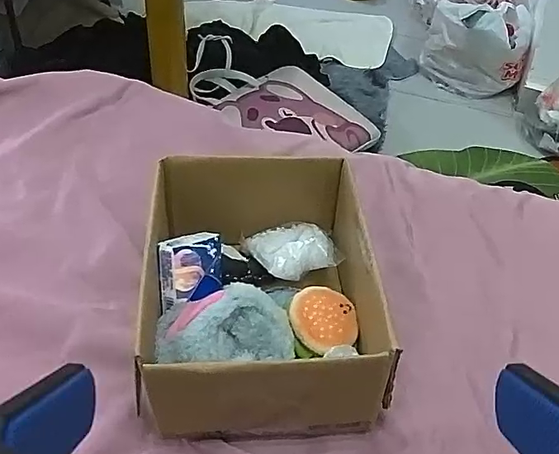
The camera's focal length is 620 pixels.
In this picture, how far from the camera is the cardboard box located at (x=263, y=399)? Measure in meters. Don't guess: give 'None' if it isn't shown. 0.362 m
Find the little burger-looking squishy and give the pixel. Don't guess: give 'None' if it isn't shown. (x=323, y=319)
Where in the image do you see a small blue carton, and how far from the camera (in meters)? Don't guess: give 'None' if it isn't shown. (x=189, y=269), 0.429 m
